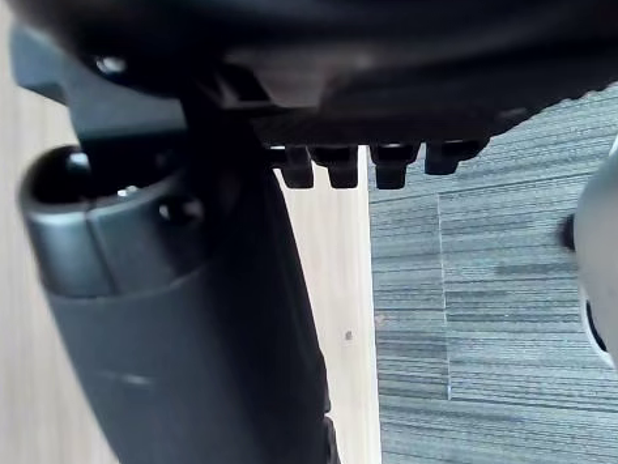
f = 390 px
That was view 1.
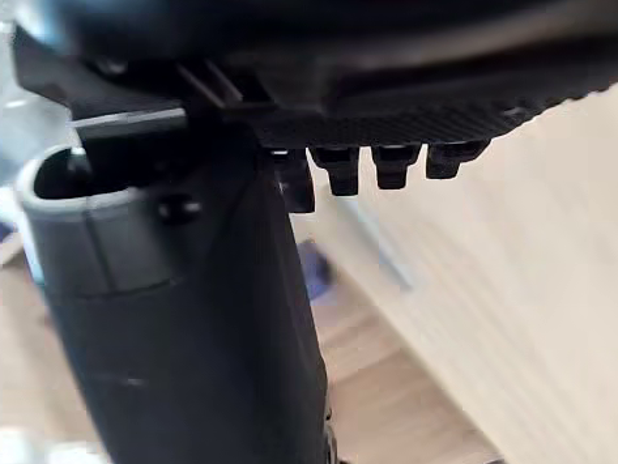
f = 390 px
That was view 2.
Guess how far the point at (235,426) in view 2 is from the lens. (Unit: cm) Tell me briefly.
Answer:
About 6.1 cm.
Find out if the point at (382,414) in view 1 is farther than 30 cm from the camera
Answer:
Yes
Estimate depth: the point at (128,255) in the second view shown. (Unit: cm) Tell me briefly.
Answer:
5.0 cm or so.
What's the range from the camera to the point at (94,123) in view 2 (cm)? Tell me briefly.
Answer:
That's 5.3 cm.
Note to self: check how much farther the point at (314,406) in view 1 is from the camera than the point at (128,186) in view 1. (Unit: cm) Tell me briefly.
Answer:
Depth difference is 2.7 cm.
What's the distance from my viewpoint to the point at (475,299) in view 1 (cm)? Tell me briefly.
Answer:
56.9 cm from the camera.
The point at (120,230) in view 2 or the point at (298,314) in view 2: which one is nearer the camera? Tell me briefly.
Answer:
The nearer one is the point at (120,230) in view 2.
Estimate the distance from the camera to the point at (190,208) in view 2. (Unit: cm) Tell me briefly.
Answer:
It's roughly 5.2 cm from the lens.
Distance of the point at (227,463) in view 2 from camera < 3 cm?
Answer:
No
